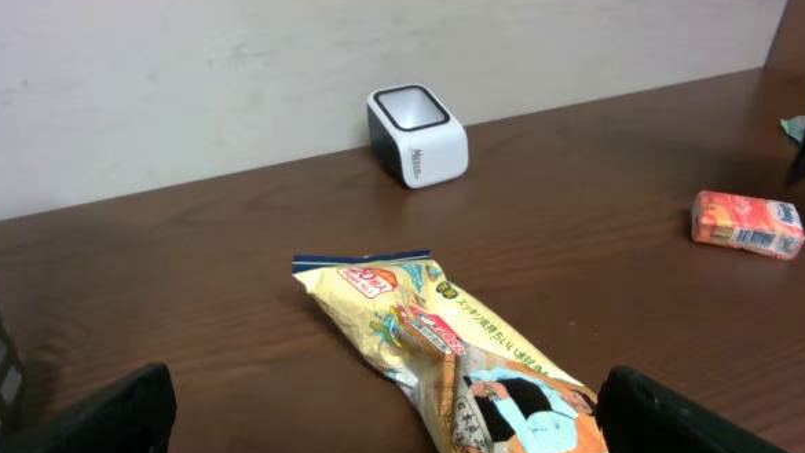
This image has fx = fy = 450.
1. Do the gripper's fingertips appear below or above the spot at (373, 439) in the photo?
Above
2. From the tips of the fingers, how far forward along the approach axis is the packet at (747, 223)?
0.275 m
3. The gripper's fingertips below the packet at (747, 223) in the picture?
Yes
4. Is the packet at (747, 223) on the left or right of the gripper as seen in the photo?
Right
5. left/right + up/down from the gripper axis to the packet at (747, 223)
Right by 0.314 m and down by 0.089 m
